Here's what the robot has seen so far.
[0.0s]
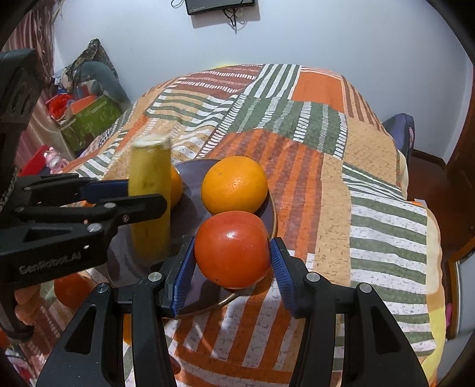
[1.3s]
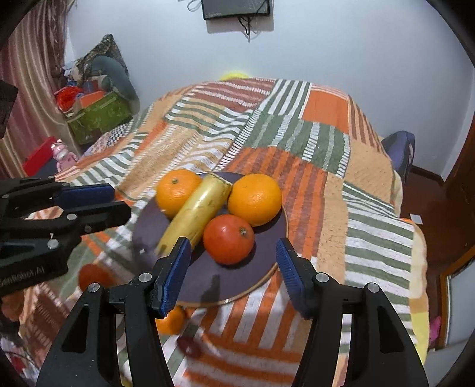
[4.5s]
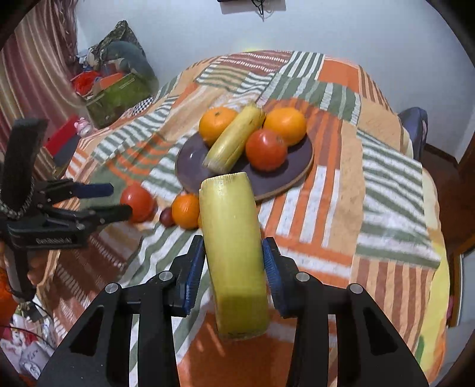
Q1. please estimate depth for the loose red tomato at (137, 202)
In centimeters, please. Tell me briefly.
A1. Close to 19.6 centimeters.

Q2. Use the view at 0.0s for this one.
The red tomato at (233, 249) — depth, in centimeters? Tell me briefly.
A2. About 8.9 centimeters.

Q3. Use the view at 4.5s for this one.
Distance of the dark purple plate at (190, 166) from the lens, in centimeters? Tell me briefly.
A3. Depth: 24.9 centimeters.

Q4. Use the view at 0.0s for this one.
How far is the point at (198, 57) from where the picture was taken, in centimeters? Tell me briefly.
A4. Roughly 90.9 centimeters from the viewpoint.

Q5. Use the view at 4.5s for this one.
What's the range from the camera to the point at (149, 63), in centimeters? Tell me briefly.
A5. The point at (149, 63) sits about 113.6 centimeters away.

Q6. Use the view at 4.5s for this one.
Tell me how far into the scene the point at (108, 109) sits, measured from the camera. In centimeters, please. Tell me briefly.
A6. It's 108.5 centimeters away.

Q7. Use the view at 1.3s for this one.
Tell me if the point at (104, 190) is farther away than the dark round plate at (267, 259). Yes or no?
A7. no

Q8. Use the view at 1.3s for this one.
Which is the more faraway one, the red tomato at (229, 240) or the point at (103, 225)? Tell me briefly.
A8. Probably the red tomato at (229, 240).

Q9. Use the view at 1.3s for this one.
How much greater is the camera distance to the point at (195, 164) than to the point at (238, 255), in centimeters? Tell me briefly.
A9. 13.1 centimeters farther.

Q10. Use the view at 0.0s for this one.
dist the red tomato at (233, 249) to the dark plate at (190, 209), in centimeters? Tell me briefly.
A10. Around 11.6 centimeters, point to point.

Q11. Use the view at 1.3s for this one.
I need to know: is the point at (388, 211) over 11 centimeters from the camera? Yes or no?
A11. yes

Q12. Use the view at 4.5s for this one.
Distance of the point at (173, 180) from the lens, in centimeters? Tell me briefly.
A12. It's about 24.6 centimeters away.

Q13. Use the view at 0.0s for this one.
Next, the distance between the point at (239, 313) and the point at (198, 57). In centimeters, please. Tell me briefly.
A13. Best guess: 127.4 centimeters.

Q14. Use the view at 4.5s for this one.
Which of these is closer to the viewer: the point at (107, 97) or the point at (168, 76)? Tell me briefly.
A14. The point at (107, 97), it seems.

